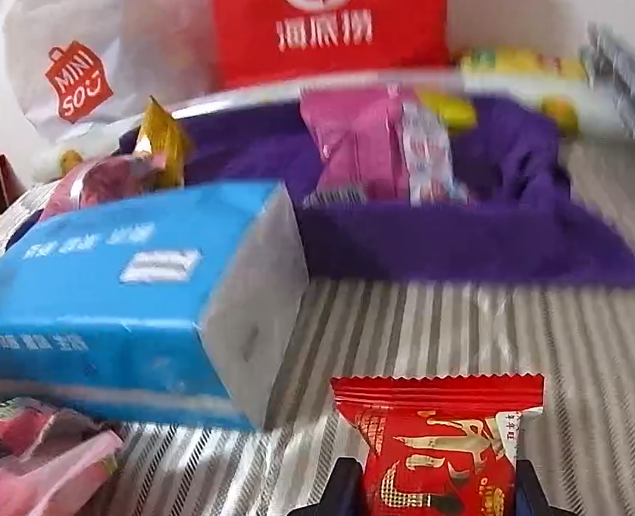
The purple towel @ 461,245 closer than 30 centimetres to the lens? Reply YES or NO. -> YES
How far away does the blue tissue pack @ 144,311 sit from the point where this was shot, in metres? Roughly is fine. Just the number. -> 0.12
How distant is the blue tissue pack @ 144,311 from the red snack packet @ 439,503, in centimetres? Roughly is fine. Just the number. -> 9
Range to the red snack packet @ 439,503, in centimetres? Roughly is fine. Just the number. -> 8
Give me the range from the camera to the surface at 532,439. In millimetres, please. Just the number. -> 124
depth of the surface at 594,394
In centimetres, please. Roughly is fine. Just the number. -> 13
